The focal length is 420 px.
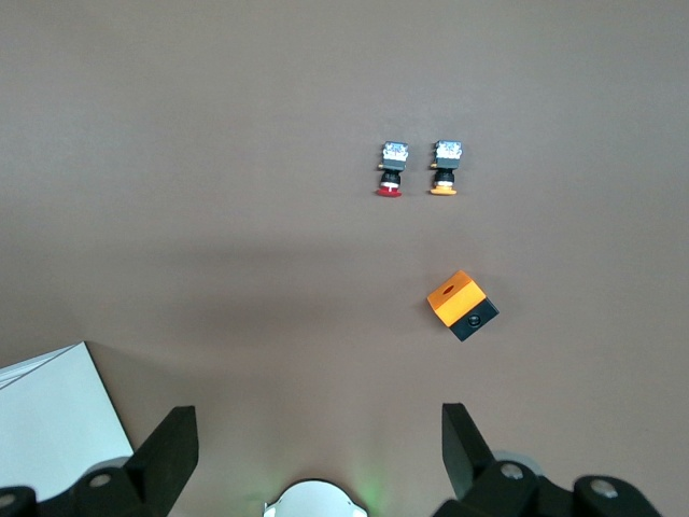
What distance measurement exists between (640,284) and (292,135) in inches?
23.64

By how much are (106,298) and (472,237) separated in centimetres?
61.3

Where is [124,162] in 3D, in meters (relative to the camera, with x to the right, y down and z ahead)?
(-0.351, -0.155, 0.652)

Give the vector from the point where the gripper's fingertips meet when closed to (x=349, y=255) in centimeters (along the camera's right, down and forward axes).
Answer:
(1.4, -6.7, 50.6)

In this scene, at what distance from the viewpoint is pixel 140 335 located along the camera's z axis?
0.71 meters

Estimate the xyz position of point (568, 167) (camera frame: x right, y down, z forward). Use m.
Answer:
(0.338, -0.141, 0.631)

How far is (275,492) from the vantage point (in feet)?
2.50

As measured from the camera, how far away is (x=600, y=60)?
1.968 ft

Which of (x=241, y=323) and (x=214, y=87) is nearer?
(x=214, y=87)

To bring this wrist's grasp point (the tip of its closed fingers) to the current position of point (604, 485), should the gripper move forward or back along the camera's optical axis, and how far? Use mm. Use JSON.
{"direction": "back", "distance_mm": 68}

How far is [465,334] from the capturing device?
0.61 meters

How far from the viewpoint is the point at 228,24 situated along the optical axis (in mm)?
608

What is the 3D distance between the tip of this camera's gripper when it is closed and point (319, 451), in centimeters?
64.3

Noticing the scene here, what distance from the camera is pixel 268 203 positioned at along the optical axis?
2.158 feet

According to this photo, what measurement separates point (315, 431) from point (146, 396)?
11.98 inches

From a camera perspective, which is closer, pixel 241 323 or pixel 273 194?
pixel 273 194

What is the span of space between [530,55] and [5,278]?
908 mm

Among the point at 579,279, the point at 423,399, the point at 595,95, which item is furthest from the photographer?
the point at 423,399

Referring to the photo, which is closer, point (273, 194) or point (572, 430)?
point (273, 194)

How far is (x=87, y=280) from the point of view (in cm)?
69.2

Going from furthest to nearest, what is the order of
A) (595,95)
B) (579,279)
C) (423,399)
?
(423,399), (579,279), (595,95)

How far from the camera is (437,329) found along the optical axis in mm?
688

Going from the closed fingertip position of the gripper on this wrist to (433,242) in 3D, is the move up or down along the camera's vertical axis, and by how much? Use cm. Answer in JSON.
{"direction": "up", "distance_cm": 8.7}

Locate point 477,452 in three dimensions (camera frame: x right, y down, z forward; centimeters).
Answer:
(3.6, 5.4, 11.6)

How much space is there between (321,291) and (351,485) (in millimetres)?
368

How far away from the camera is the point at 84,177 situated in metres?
0.66

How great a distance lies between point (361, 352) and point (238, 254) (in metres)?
0.26
